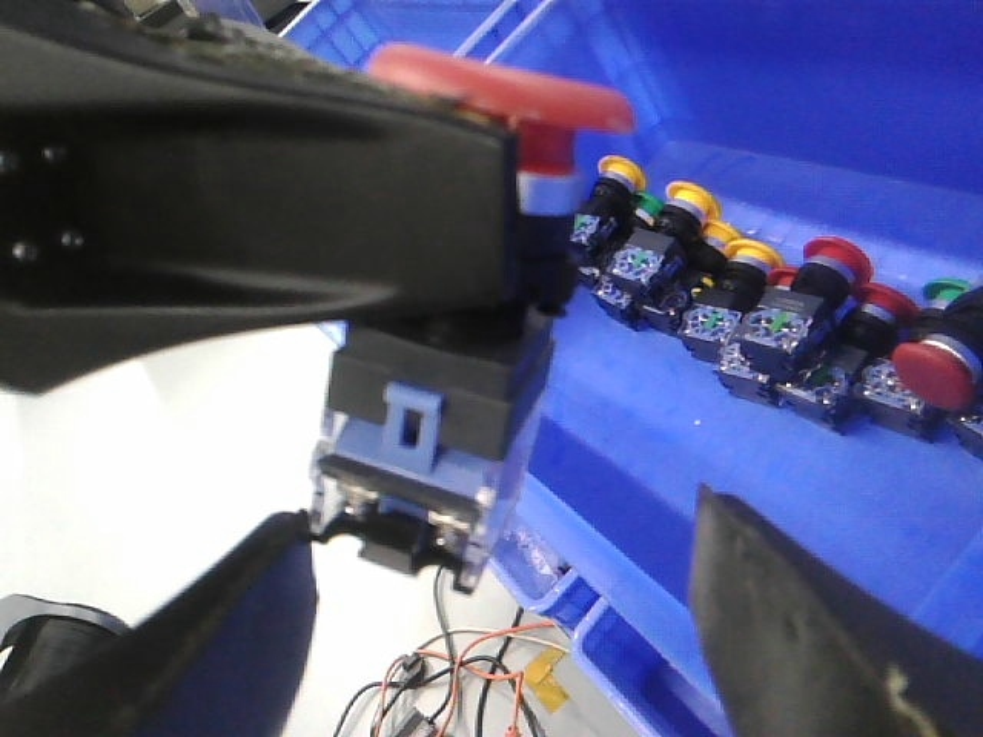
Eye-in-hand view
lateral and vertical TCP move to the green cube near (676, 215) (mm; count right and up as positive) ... not in the image
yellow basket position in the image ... no yellow basket in this image
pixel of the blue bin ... (862, 77)
